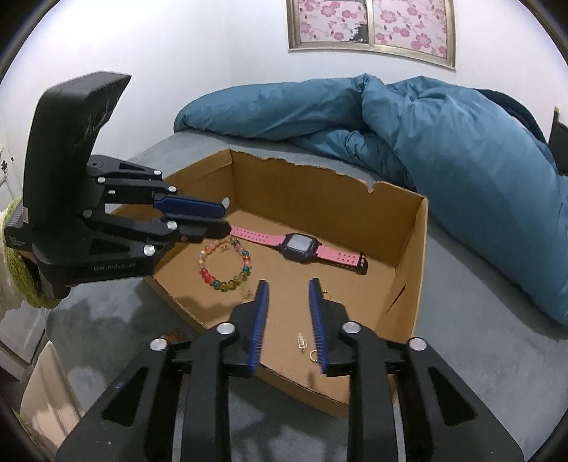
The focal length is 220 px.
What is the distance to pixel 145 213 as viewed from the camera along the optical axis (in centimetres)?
23.7

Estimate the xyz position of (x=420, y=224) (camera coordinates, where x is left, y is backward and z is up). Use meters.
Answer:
(-0.125, -0.183, 0.010)

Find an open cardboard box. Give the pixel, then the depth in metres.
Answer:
(320,199), 0.285 metres

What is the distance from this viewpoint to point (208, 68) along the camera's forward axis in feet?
4.70

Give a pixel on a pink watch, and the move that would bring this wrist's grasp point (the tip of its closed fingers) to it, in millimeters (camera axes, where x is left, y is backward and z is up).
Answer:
[302,245], offset (-15, -159, 22)

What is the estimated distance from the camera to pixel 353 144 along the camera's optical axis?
51.2cm

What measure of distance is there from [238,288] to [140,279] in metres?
0.15

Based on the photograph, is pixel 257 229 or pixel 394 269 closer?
pixel 394 269

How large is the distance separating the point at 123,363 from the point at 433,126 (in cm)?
52.1

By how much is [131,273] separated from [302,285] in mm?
196

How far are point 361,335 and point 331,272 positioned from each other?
0.661 ft

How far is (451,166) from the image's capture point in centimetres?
24.3

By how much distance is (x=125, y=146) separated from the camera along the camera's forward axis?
44.45 inches

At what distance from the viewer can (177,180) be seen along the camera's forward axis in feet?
0.85

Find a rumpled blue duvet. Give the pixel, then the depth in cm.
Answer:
(444, 142), 24.3 cm

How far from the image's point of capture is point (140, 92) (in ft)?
3.38

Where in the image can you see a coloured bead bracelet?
[225, 265]

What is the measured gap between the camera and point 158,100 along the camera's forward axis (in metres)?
1.20

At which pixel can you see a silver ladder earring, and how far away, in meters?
(302, 341), 0.204 meters

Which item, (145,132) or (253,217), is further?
(145,132)

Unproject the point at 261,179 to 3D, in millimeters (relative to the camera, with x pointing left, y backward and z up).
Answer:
(43, -321, 83)

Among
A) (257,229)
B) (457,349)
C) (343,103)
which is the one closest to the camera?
(457,349)
